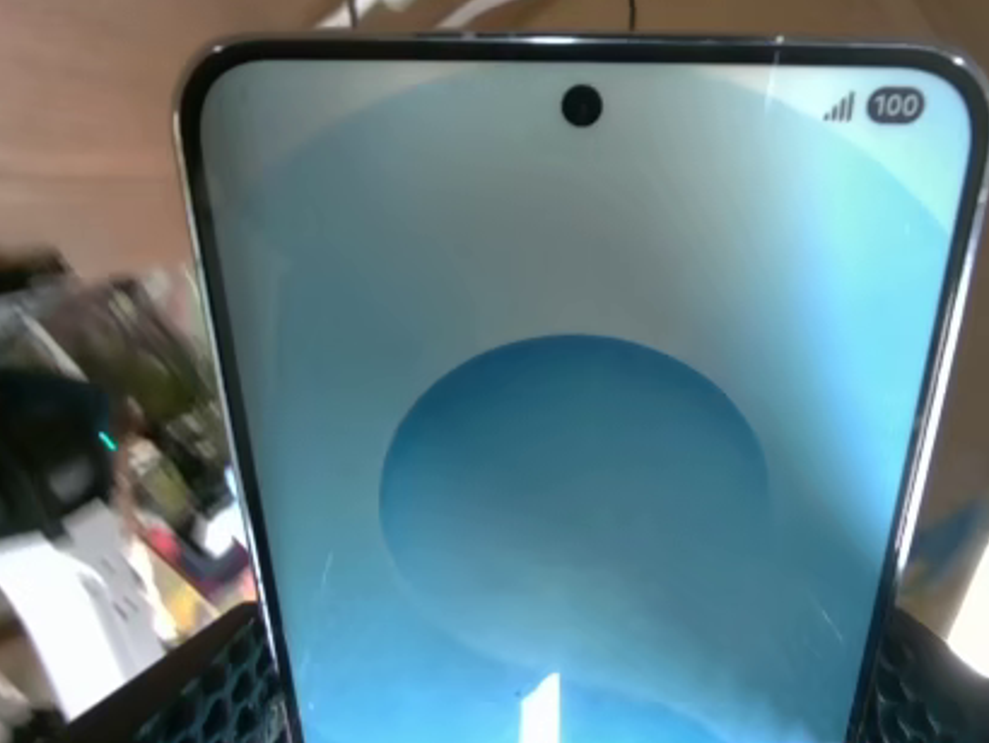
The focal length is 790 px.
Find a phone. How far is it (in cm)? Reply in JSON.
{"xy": [584, 254], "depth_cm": 7.1}
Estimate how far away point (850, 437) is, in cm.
7.7
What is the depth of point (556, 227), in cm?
7.0
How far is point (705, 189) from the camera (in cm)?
6.8
